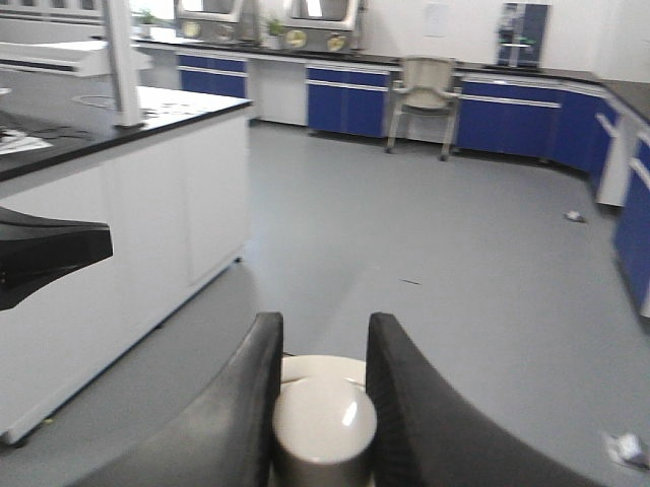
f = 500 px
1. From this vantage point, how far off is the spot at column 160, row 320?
6.3 ft
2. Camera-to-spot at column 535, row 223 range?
10.4 ft
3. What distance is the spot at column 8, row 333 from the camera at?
4.2 ft
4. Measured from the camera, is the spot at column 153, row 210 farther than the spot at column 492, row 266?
nope
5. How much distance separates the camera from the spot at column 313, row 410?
0.3 ft
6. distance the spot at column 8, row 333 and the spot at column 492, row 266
6.9 ft
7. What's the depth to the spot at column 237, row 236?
7.8 ft
